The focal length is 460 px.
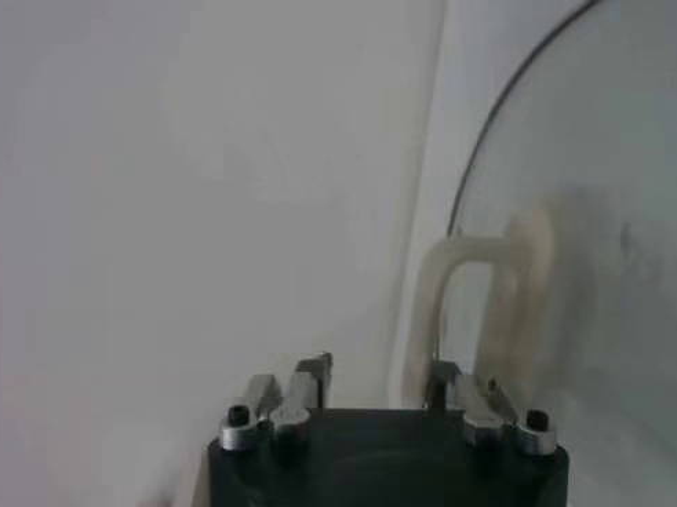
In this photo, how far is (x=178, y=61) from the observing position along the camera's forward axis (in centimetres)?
37.3

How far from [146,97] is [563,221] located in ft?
1.09

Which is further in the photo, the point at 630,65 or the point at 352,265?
the point at 352,265

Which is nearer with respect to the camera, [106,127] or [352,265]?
[106,127]

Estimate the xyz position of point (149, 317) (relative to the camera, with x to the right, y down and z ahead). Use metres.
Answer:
(-0.183, 0.062, 0.447)

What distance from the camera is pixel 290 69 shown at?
0.38 meters

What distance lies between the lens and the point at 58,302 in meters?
0.43

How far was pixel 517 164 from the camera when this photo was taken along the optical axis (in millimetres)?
232

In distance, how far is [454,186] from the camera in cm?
32.2

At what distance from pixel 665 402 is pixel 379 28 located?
0.34 meters

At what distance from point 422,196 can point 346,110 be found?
0.10m

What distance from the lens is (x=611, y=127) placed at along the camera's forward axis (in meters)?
0.17

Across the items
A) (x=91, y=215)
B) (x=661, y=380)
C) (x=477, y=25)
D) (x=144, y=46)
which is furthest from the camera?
(x=91, y=215)

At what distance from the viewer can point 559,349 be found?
226 mm

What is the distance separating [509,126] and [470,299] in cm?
10.9

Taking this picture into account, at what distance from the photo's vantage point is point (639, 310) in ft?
0.49

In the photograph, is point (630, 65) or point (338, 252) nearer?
point (630, 65)

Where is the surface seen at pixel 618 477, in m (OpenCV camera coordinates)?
(0.100, 0.080, 0.156)

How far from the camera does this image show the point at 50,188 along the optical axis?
396 mm

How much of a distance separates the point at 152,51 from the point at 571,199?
336 mm

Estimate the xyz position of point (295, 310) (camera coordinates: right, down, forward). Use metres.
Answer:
(-0.043, 0.058, 0.461)

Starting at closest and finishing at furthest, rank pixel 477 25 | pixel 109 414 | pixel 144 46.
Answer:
pixel 477 25 < pixel 144 46 < pixel 109 414

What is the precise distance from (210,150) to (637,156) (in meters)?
0.33
